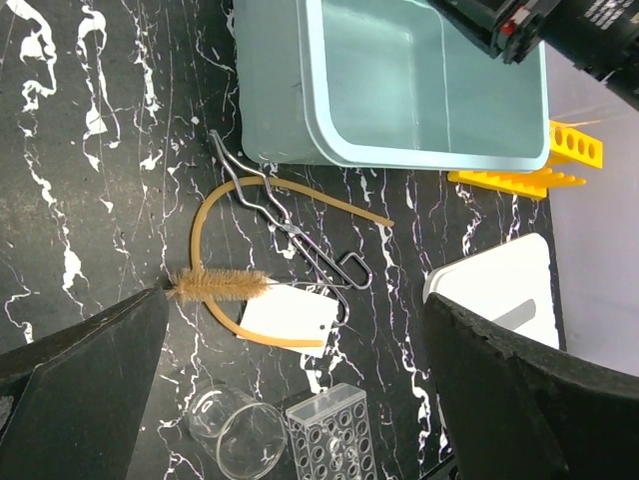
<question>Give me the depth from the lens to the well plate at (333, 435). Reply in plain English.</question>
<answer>41.9 centimeters.</answer>
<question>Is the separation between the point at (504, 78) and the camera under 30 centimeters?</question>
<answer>nope</answer>
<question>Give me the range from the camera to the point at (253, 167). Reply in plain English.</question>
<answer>The depth is 39.6 centimeters.</answer>
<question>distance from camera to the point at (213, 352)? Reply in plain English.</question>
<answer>Looks like 36.8 centimeters.</answer>
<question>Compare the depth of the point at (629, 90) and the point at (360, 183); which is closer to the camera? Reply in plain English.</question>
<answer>The point at (629, 90), it seems.</answer>
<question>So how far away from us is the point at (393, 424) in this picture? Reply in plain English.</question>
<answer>Roughly 50.3 centimeters.</answer>
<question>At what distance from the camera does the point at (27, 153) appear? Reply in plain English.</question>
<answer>Looks like 28.7 centimeters.</answer>
